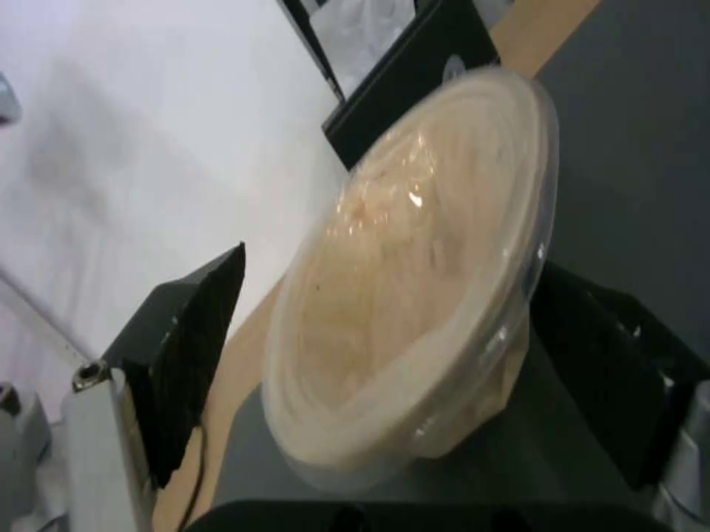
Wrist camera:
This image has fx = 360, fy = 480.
**Guess how far the spot at <44, 44> is from the lens.
1. 50 centimetres
2. 102 centimetres**
1

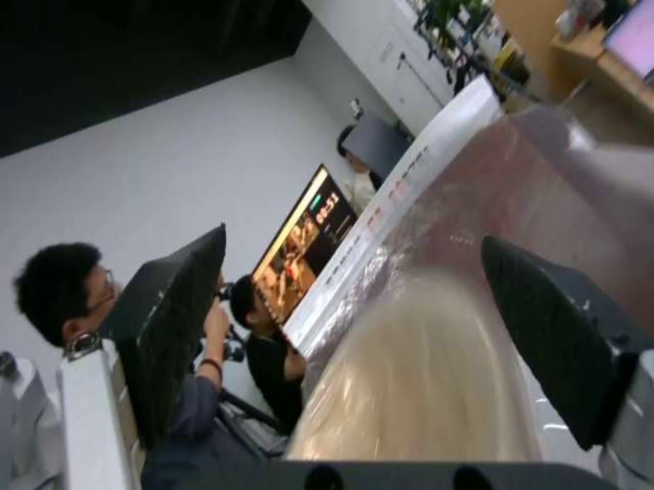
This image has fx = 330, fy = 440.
**Guess how far the spot at <539, 343> is from the lens.
1. 10 centimetres
2. 18 centimetres**
1

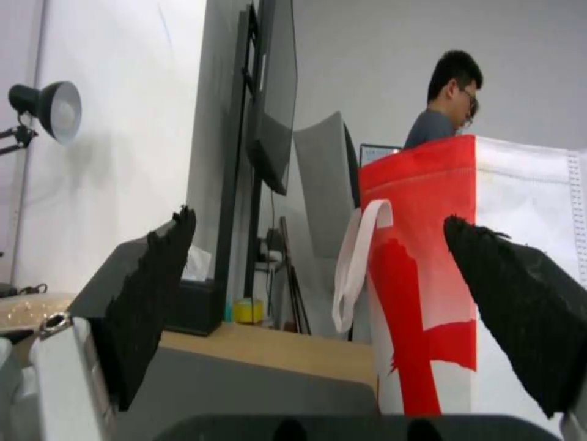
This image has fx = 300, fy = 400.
**Guess how far the spot at <455, 70> is from the lens.
1. 89 centimetres
2. 126 centimetres
3. 63 centimetres**
2

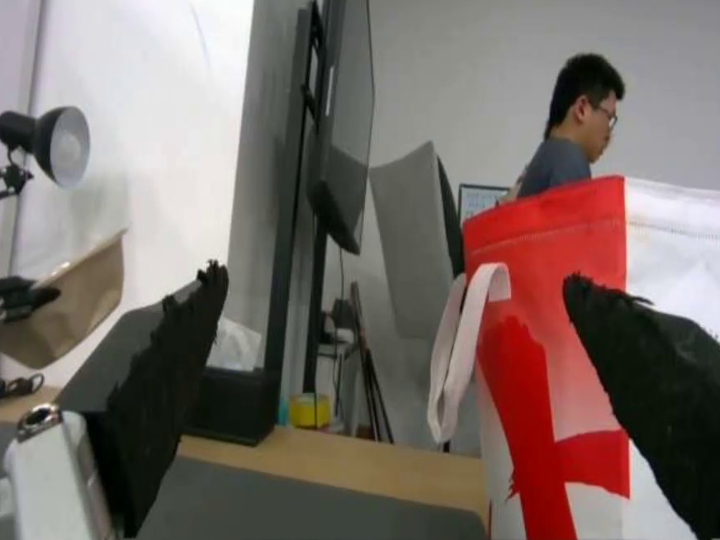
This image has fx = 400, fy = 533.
**Guess how far the spot at <539, 384> is from the lens.
1. 6 centimetres
2. 25 centimetres
3. 13 centimetres**
2

